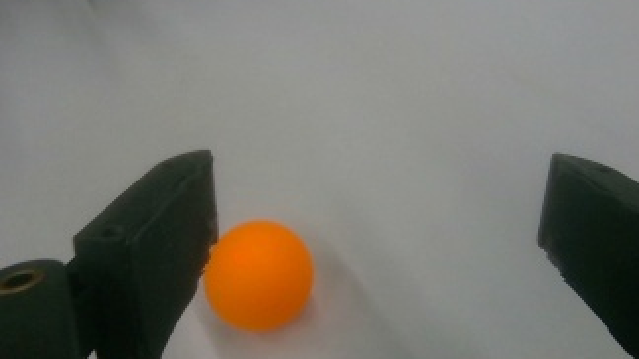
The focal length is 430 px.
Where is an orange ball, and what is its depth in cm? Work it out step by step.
Pixel: (259, 269)
Edges: (258, 221), (258, 330)
Span in pixels = 330 - 221 = 109 px
Physical span ≈ 3.9 cm
Distance = focal length × physical span / span in pixels = 430 × 3.9 / 109 = 15.4 cm
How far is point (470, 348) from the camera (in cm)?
16.4
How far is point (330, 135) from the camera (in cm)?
24.0
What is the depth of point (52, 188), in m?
0.223
